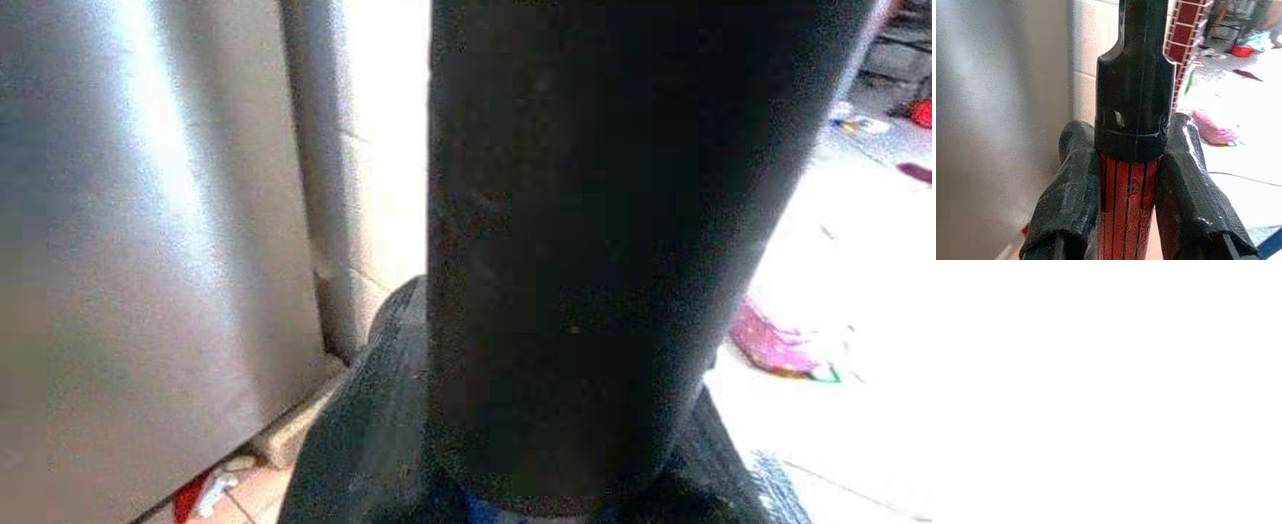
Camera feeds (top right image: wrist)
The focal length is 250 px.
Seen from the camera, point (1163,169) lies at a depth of 3.0 inches.
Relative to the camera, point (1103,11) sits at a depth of 28.3 inches.
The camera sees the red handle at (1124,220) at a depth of 3.5 inches.
